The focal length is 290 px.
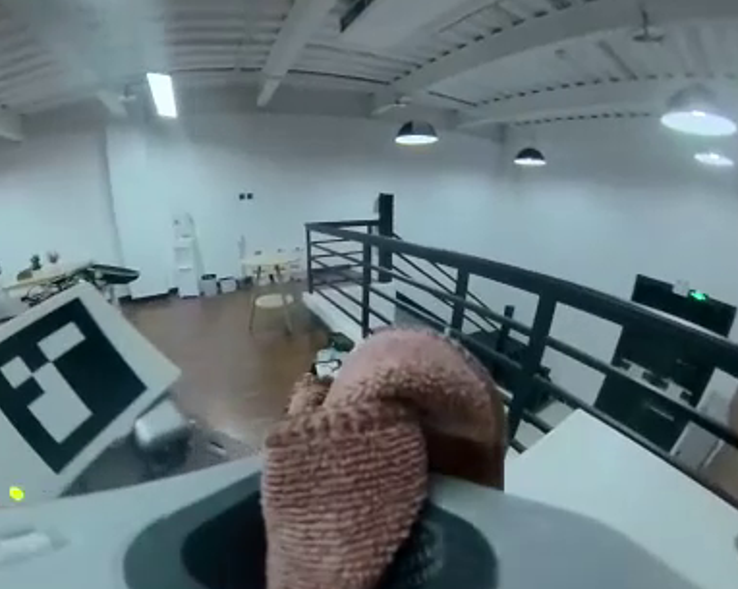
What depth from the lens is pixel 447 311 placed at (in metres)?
5.258

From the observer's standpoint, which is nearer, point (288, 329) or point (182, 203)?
point (288, 329)

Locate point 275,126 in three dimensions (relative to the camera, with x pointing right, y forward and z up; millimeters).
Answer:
(-1314, 3865, 2514)

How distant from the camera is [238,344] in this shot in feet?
8.682

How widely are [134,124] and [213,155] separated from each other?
117.2 cm

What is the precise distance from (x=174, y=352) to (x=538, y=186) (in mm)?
6664

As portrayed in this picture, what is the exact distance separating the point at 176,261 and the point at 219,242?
69.5 cm

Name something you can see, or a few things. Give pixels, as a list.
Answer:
- cloth [356, 448]

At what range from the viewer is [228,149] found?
365.9cm

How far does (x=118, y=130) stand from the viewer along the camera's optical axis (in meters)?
2.713

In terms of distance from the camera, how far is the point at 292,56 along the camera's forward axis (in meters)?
2.346

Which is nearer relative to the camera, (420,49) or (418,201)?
(420,49)

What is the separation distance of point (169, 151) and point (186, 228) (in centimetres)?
113.0

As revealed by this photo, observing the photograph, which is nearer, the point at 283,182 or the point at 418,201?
the point at 283,182

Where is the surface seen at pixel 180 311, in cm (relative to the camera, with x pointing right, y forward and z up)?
(-237.8, 323.3, -20.5)

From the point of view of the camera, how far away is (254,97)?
3.579 metres

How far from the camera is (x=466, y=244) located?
6192 mm

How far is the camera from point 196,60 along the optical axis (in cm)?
246.6
